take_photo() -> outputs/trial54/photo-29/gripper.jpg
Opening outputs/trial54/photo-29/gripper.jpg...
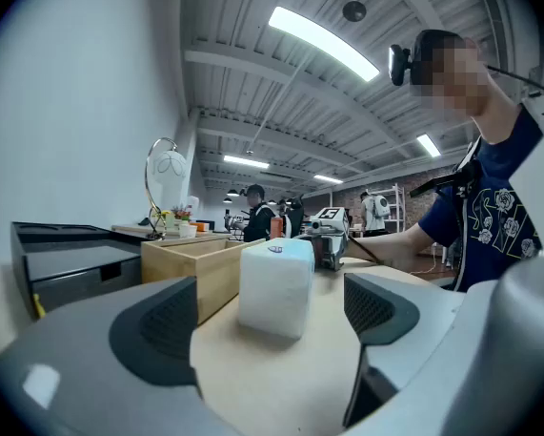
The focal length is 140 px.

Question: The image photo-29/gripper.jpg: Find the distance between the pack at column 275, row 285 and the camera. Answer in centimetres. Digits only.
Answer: 14

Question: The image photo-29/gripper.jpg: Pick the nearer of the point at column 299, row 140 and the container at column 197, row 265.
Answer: container at column 197, row 265

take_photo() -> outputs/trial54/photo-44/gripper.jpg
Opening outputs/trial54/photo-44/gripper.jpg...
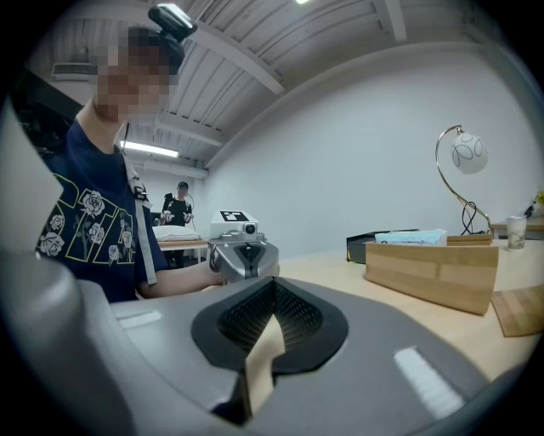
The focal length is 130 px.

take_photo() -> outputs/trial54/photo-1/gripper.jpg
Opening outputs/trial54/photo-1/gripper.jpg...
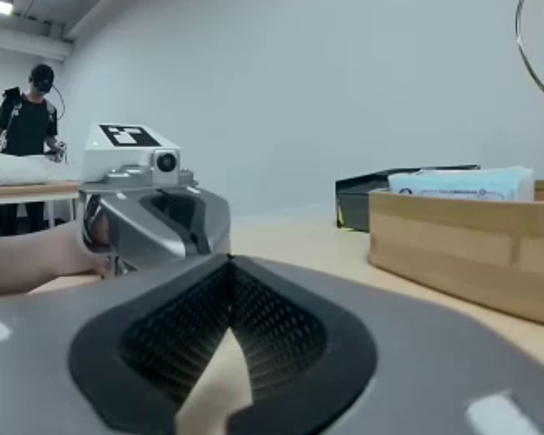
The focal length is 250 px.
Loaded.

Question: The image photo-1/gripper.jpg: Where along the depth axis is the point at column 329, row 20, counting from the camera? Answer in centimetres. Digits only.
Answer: 105

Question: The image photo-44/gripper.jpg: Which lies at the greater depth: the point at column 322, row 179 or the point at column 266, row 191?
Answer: point at column 266, row 191

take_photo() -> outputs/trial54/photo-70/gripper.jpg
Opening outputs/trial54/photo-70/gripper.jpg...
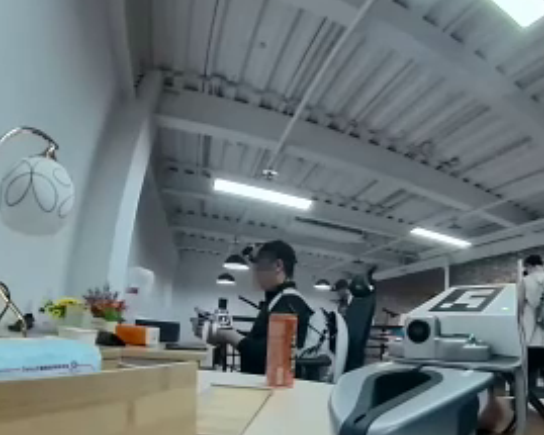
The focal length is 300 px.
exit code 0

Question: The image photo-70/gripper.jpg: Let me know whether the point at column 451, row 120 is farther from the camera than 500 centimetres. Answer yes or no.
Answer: No.

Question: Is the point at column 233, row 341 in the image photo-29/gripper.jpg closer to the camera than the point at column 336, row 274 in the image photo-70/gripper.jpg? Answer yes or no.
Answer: Yes.

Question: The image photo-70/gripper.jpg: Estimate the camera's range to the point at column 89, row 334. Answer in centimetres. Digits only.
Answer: 55

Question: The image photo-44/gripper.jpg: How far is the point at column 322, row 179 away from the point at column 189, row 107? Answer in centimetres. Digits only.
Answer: 301

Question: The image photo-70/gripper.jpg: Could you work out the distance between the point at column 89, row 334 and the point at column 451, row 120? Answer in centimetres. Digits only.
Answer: 322

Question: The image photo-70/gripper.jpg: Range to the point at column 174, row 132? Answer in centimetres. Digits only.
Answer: 373

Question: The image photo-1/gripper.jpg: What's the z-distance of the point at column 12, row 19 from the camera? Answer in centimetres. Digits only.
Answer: 174

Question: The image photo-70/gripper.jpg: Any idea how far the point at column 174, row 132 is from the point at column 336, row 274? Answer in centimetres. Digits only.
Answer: 313

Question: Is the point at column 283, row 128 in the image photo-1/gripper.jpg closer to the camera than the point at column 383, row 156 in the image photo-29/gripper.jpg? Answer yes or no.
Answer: Yes.

